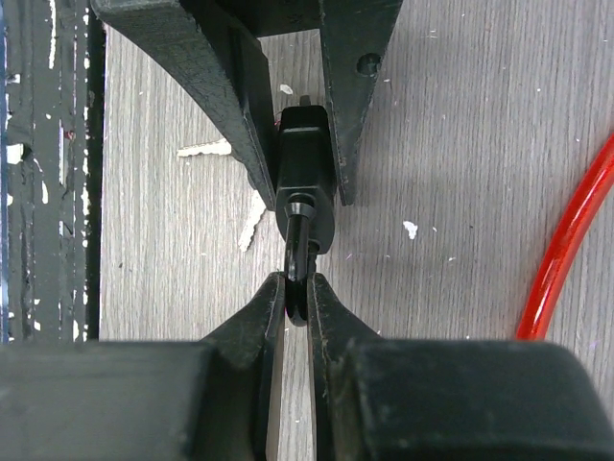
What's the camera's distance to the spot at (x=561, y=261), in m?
About 0.186 m from the camera.
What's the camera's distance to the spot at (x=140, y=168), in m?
About 0.232 m from the camera.
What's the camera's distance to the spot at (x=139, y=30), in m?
About 0.092 m from the camera.
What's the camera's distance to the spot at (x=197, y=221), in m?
About 0.228 m from the camera.
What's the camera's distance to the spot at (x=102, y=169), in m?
About 0.241 m from the camera.
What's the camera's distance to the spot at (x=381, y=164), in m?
About 0.210 m from the camera.
